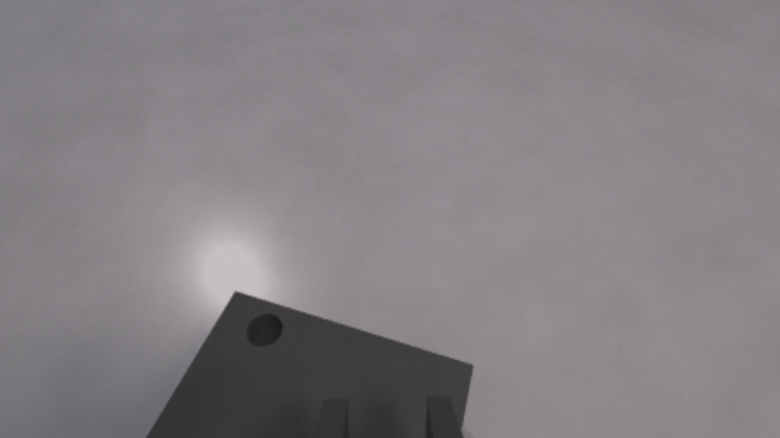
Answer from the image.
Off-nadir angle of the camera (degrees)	38°
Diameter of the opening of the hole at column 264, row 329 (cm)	1.4 cm
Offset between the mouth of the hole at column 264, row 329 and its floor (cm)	1.1 cm
